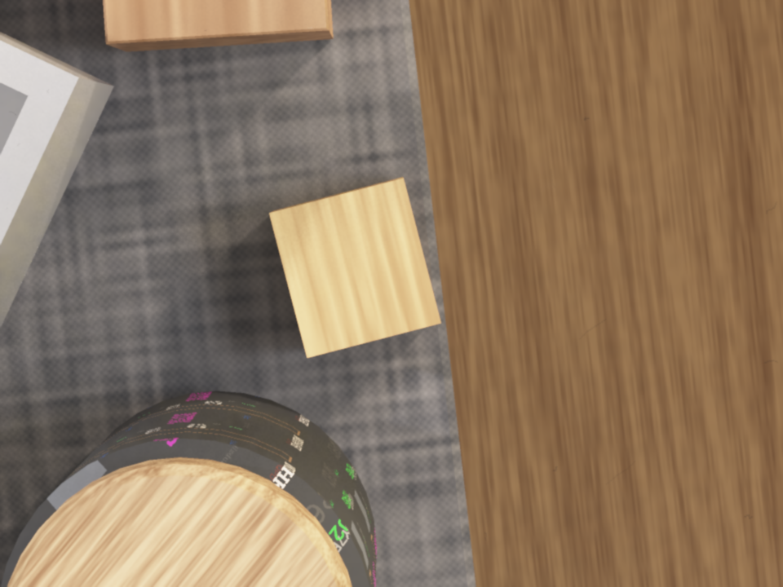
Q: If I drew a straight line from the surface at (661, 328) to the block at (355, 267), how long would it be, in inches?
A: 37.9in
Q: Guess how far the block at (355, 267) is from the lens. [inches]
A: 24.8in
Q: Please report the distance between the lens and the surface at (331, 303). [inches]
A: 24.8in
Q: The surface at (20, 27) is less than 60in from camera, true?
A: yep
Q: How far apart, point to point, are the surface at (20, 27) and the surface at (458, 11), in inches?
A: 36.5in
